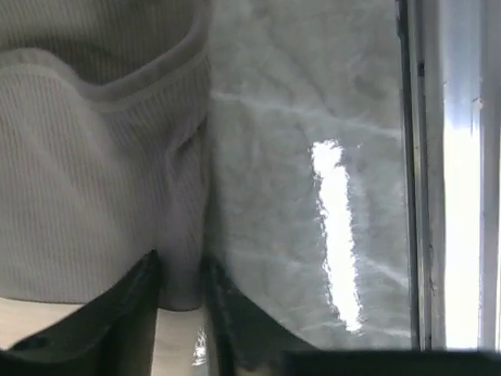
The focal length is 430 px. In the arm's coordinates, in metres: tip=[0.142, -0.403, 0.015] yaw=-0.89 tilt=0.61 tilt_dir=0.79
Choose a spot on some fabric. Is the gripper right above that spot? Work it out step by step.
Fabric: pixel (30, 83)
Spot straight below the gripper: (180, 263)
Gap right in the picture ≈ -0.046 m
Gap up in the picture ≈ 0.061 m
Picture right, in the arm's axes = (cos(yaw), sin(yaw)) = (cos(-0.89), sin(-0.89)) = (0.629, -0.777)
Picture up, in the arm's axes = (-sin(yaw), cos(yaw)) = (0.777, 0.629)
Move = gap right * picture right + gap up * picture up = -0.046 * (0.629, -0.777) + 0.061 * (0.777, 0.629) = (0.018, 0.074) m
Target = tip + move = (0.142, -0.403) + (0.018, 0.074) = (0.160, -0.329) m
Length of the move = sqrt(0.018^2 + 0.074^2) = 0.076 m
Lined up (within 0.02 m)? 0.076 >= 0.02, so no
